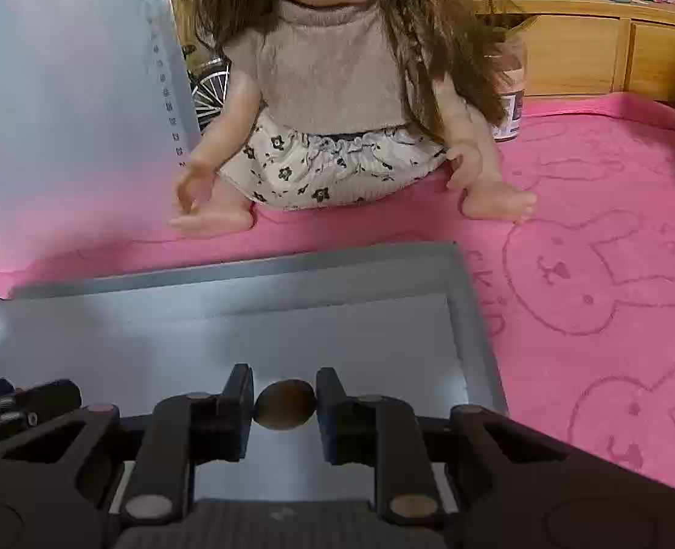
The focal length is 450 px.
### Compared with point (571,57), is point (568,229) farther from the camera? Yes or no?
No.

### Is point (82,269) or is point (341,10) the farther one from the camera? Reply in plain English.
Farther: point (82,269)

### Could you tell me how far apart point (568,229) and point (82,269) really are? (in cm) Reply in plain English.
Approximately 31.8 cm.

